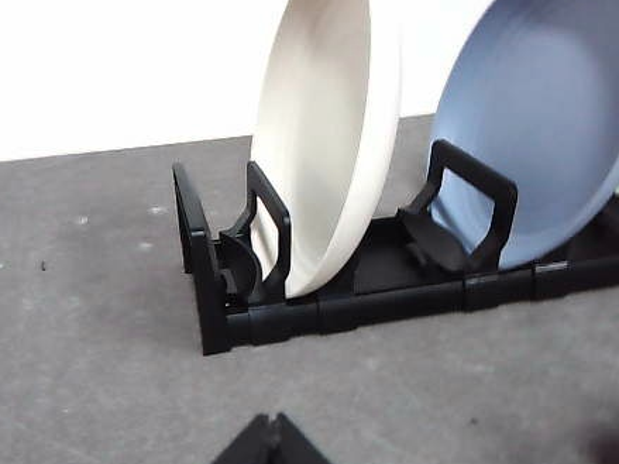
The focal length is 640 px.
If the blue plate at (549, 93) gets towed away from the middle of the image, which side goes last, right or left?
left

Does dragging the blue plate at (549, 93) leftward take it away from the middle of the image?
no

